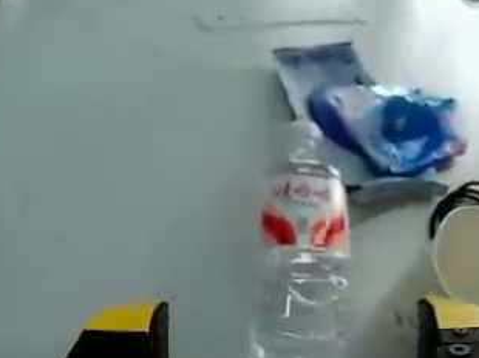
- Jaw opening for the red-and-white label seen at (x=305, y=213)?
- 4.6 cm.
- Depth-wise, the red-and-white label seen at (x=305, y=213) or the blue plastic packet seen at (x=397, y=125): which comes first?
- The red-and-white label.
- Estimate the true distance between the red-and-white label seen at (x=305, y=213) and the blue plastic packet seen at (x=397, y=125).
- 15.9 cm.
